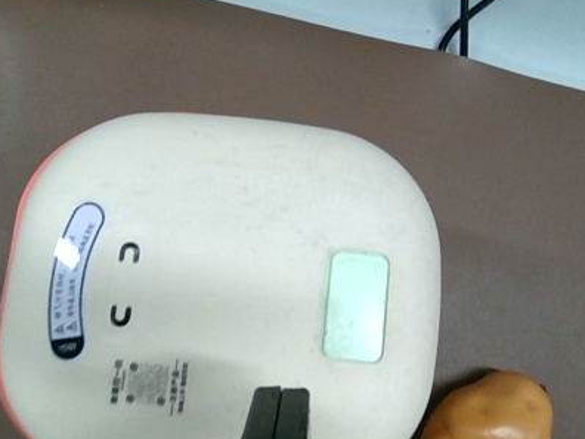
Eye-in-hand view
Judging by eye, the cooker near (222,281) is 247 millimeters from the camera.
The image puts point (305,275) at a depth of 245 millimeters.
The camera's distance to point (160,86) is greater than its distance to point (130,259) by 172 millimeters.
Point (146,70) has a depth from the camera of 422 millimeters.
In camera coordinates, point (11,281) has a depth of 252 millimeters.
